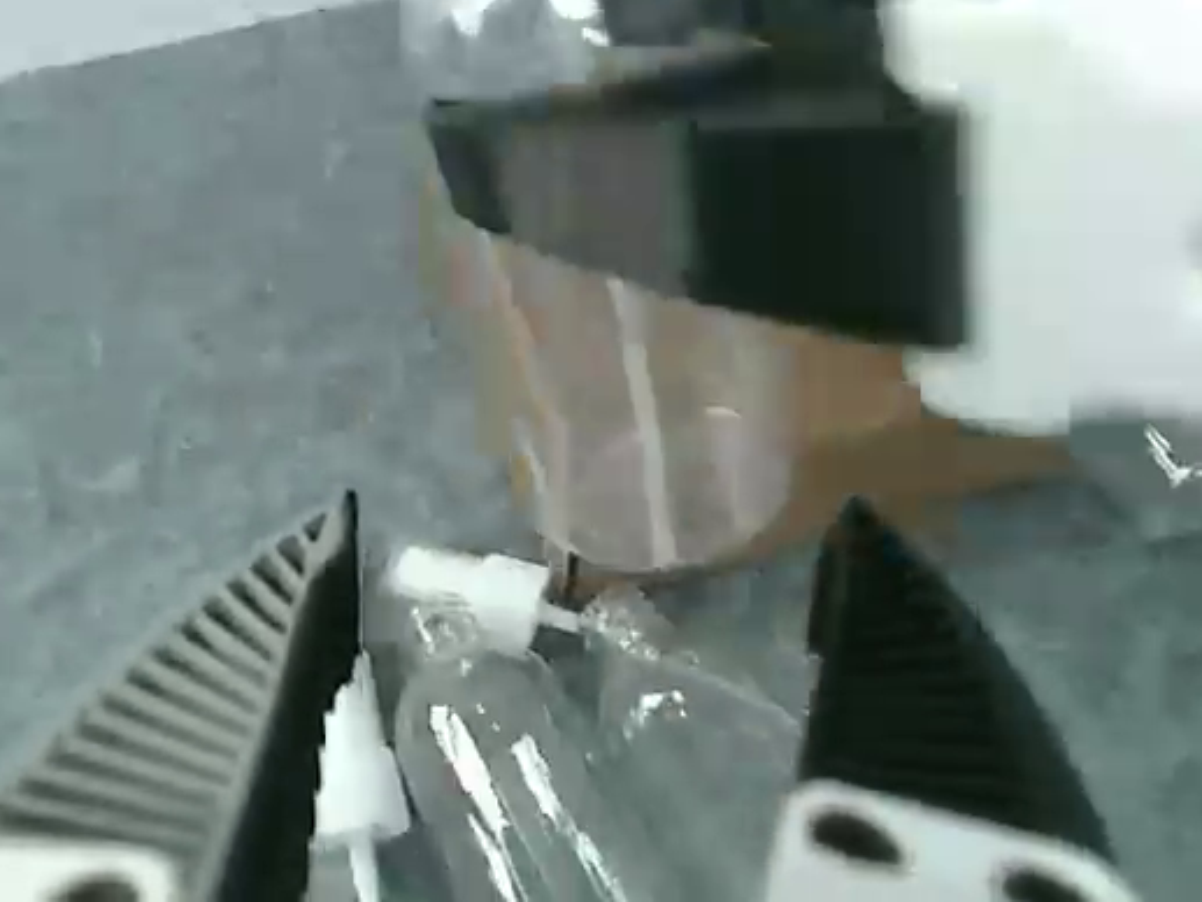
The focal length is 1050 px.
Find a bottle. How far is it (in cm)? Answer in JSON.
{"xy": [528, 826], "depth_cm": 23.5}
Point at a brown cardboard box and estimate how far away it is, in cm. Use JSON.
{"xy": [870, 442], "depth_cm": 27.0}
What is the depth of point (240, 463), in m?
0.301
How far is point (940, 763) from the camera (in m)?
0.081
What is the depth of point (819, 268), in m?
0.087
